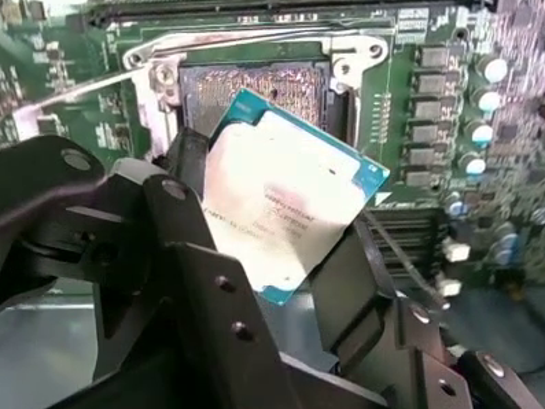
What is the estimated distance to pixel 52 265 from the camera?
0.336ft

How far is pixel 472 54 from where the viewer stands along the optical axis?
8.71 inches

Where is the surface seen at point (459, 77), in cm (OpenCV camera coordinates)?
(7.4, -5.0, 22.5)

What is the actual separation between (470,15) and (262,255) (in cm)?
12.7

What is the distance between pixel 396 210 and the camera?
256 mm

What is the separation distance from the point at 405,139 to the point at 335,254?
0.319 ft

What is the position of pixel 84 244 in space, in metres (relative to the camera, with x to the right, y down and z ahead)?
(-0.037, 0.008, 0.104)

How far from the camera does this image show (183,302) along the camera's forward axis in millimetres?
83

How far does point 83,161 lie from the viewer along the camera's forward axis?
10.6 cm

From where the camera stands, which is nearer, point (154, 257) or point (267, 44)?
point (154, 257)

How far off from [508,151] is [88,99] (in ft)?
0.591

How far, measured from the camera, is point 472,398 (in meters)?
0.114

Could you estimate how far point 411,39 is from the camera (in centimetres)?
21.7

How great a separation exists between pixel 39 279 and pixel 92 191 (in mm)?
20

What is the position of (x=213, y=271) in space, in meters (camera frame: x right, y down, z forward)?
(-0.010, 0.011, 0.089)

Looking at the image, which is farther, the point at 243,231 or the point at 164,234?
the point at 243,231

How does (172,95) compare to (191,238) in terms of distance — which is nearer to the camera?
(191,238)

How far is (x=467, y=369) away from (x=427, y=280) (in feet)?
0.512

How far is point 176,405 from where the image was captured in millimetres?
71

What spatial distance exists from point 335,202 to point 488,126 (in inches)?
4.22

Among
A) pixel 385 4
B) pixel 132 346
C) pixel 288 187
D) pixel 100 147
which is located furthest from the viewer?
pixel 100 147

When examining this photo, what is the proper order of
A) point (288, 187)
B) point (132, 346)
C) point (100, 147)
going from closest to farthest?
point (132, 346) → point (288, 187) → point (100, 147)

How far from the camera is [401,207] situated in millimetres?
255
